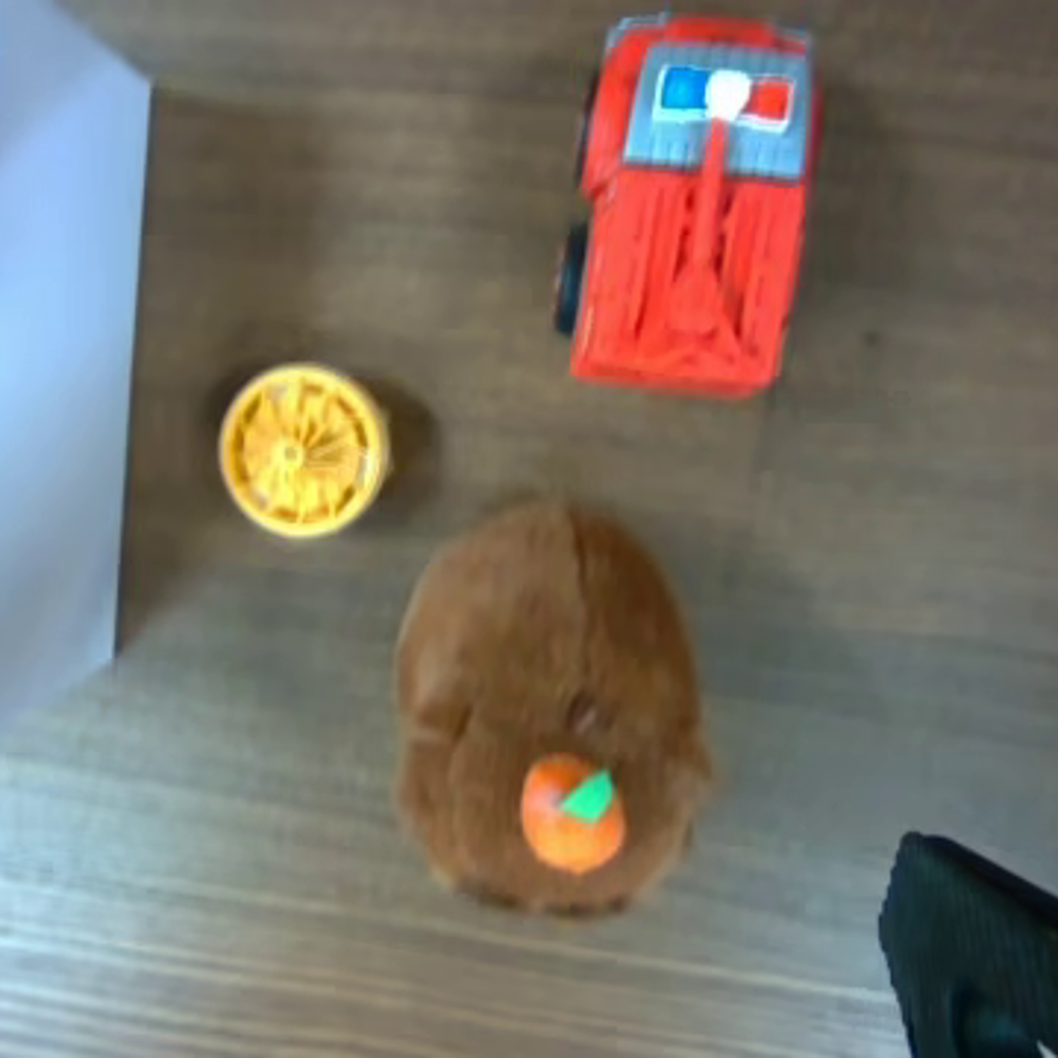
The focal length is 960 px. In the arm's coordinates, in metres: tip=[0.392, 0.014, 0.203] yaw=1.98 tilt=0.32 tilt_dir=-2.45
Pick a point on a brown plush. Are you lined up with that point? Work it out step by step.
Brown plush: pixel (542, 645)
Spot straight below the gripper: (475, 600)
Gap right in the image ≈ 0.016 m
Gap up in the image ≈ -0.007 m
Image right, in the arm's axes = (cos(yaw), sin(yaw)) = (cos(1.98), sin(1.98)) = (-0.398, 0.917)
Image up, in the arm's axes = (-sin(yaw), cos(yaw)) = (-0.917, -0.398)
Move = gap right * image right + gap up * image up = 0.016 * (-0.398, 0.917) + (-0.007) * (-0.917, -0.398) = (0.000, 0.017) m
Target = tip + move = (0.392, 0.014) + (0.000, 0.017) = (0.392, 0.031) m
Length of the move = sqrt(0.000^2 + 0.017^2) = 0.017 m
Lined up (within 0.02 m)? 0.017 < 0.02, so yes
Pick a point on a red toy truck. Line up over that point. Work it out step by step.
Red toy truck: pixel (700, 119)
Spot straight below the gripper: (475, 600)
Gap right in the image ≈ 0.050 m
Gap up in the image ≈ 0.112 m
Image right, in the arm's axes = (cos(yaw), sin(yaw)) = (cos(1.98), sin(1.98)) = (-0.398, 0.917)
Image up, in the arm's axes = (-sin(yaw), cos(yaw)) = (-0.917, -0.398)
Move = gap right * image right + gap up * image up = 0.050 * (-0.398, 0.917) + 0.112 * (-0.917, -0.398) = (-0.123, 0.001) m
Target = tip + move = (0.392, 0.014) + (-0.123, 0.001) = (0.269, 0.015) m
Length of the move = sqrt((-0.123)^2 + 0.001^2) = 0.123 m
Lined up to begin with (within 0.02 m)? 0.123 >= 0.02, so no
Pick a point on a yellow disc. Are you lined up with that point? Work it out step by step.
Yellow disc: pixel (301, 430)
Spot straight below the gripper: (475, 600)
Gap right in the image ≈ -0.055 m
Gap up in the image ≈ 0.039 m
Image right, in the arm's axes = (cos(yaw), sin(yaw)) = (cos(1.98), sin(1.98)) = (-0.398, 0.917)
Image up, in the arm's axes = (-sin(yaw), cos(yaw)) = (-0.917, -0.398)
Move = gap right * image right + gap up * image up = -0.055 * (-0.398, 0.917) + 0.039 * (-0.917, -0.398) = (-0.014, -0.066) m
Target = tip + move = (0.392, 0.014) + (-0.014, -0.066) = (0.378, -0.052) m
Length of the move = sqrt((-0.014)^2 + (-0.066)^2) = 0.067 m
Lined up (within 0.02 m)? 0.067 >= 0.02, so no
